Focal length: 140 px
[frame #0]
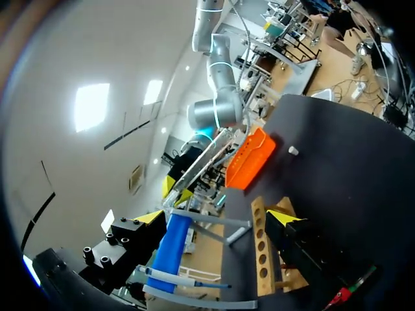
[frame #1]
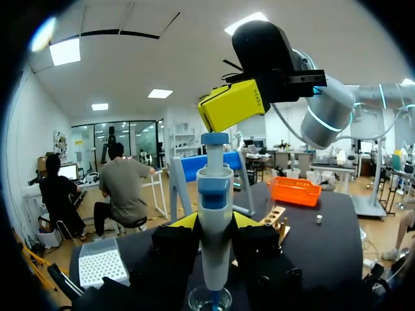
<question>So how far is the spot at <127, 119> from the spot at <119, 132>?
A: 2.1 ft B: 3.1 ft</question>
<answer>A</answer>
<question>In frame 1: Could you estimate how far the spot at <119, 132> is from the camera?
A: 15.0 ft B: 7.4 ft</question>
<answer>A</answer>
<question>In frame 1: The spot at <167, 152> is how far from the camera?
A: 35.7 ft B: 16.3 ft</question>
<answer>B</answer>
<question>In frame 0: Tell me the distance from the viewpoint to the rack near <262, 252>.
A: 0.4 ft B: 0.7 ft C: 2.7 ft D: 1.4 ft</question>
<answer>B</answer>
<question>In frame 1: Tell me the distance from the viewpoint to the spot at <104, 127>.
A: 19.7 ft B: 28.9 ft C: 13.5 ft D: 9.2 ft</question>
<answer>C</answer>
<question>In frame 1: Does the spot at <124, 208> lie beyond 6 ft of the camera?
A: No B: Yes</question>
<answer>A</answer>
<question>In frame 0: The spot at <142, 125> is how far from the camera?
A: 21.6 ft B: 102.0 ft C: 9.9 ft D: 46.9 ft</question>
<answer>C</answer>
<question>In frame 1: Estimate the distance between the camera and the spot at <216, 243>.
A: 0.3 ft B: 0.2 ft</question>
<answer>A</answer>
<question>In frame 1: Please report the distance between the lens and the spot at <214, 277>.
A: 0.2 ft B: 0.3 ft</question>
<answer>B</answer>
